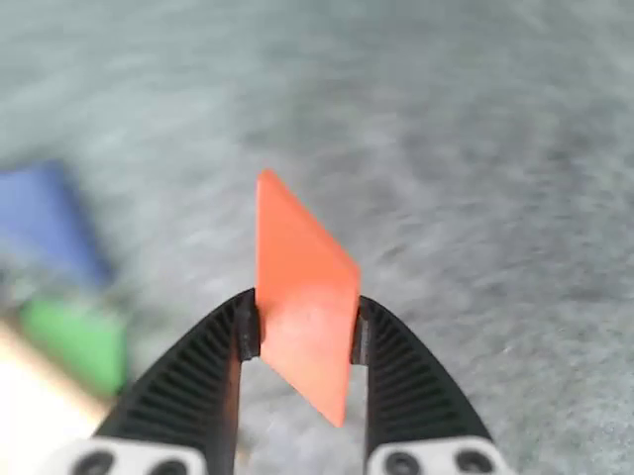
How far from the camera would you say the spot at pixel [439, 445] is, in mm?
The depth is 76 mm.
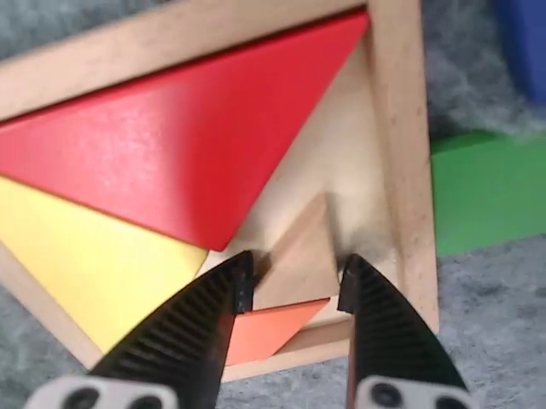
How far from the camera would you say the spot at pixel [222, 296] is, in mm?
The depth is 104 mm.
